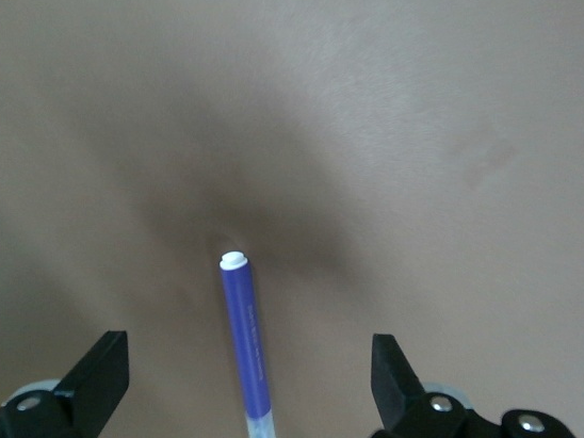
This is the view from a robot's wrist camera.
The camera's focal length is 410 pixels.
- vertical offset of the purple pen at (237,277) from the tool axis in the gripper's own frame (centimeters)?
= up 0.8
- Could you estimate how far the purple pen at (237,277) is from the camera (centimeters)?
= 22.2
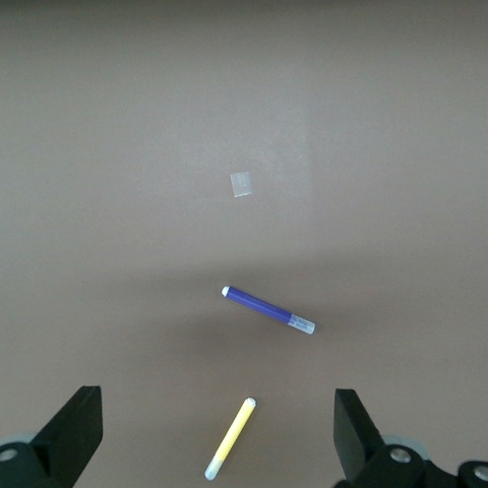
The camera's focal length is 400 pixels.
- vertical offset of the yellow pen at (248,406) from the tool axis in the gripper's own frame (centimeters)?
= down 18.7
- Could you estimate how far the yellow pen at (248,406) is from the camera (centimeters)?
= 54.0
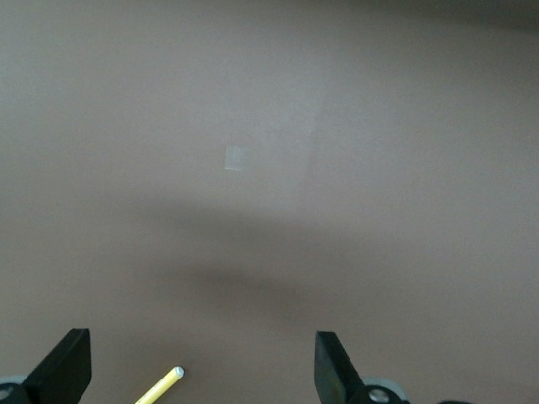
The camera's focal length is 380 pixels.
- vertical offset of the yellow pen at (176,373) from the tool axis in the gripper's own frame (centimeters)?
= down 20.7
- Could you estimate how far the yellow pen at (176,373) is from the camera (centimeters)?
= 51.0
